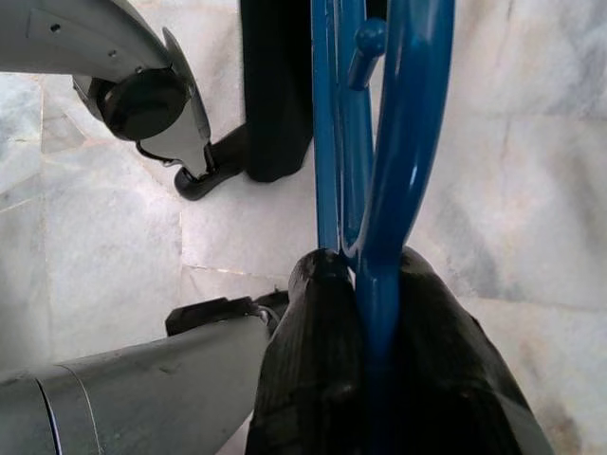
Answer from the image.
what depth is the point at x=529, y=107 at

67.1 cm.

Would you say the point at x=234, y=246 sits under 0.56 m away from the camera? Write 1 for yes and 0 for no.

0

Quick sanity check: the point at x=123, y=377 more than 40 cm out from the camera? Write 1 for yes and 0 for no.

0

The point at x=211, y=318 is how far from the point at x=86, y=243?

50.0 cm.

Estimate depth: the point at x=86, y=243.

72.4 cm.

